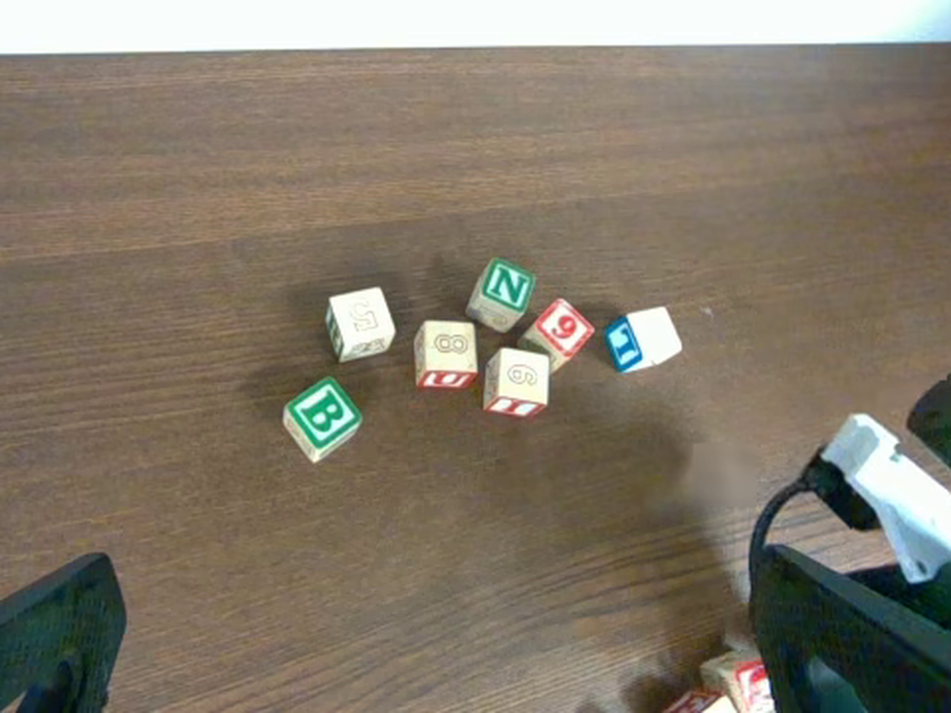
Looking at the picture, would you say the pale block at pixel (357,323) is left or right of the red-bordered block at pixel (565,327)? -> left
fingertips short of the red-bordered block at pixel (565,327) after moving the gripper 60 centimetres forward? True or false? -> False
